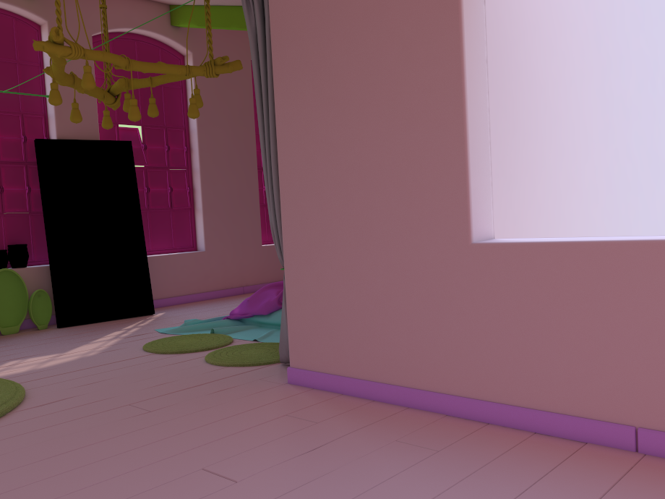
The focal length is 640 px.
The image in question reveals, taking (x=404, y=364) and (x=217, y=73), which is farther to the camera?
(x=217, y=73)

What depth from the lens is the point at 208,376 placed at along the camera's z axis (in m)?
4.60

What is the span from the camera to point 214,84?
9388 mm

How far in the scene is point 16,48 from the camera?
7.53 metres

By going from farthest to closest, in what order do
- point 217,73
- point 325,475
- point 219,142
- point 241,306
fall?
1. point 219,142
2. point 241,306
3. point 217,73
4. point 325,475

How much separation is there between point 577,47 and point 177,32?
6.10m

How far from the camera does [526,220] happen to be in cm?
392

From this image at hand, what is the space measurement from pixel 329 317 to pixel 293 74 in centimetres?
155

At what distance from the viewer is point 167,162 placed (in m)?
9.03

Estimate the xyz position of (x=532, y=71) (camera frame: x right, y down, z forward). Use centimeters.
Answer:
(124, -110, 398)

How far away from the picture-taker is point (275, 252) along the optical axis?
10256 mm

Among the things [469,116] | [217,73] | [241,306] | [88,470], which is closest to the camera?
[88,470]

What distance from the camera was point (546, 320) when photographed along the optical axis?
10.0 feet

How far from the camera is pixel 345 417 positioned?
350 cm

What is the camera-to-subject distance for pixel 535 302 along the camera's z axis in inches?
121

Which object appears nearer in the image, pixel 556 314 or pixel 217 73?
pixel 556 314

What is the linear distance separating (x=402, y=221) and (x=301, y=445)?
1.32 meters

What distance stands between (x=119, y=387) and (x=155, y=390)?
0.31 metres

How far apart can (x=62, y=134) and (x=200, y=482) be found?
20.2 ft

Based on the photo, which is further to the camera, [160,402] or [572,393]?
[160,402]

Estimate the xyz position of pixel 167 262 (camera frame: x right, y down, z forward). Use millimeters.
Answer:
(-2265, 174, 8781)

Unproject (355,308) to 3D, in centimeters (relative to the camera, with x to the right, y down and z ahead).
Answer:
(14, 35, 385)

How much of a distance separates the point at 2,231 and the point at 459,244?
19.9ft
